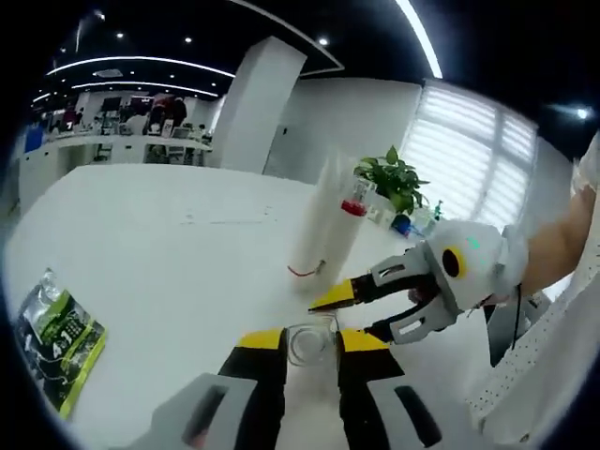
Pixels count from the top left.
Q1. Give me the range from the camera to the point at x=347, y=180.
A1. About 22.5 centimeters

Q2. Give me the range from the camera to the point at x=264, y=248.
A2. About 32.9 centimeters

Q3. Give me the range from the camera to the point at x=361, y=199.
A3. About 24.9 centimeters

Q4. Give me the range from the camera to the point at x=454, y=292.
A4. About 12.6 centimeters

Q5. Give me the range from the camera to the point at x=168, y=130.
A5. About 194.1 centimeters

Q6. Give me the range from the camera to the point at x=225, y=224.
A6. About 35.6 centimeters

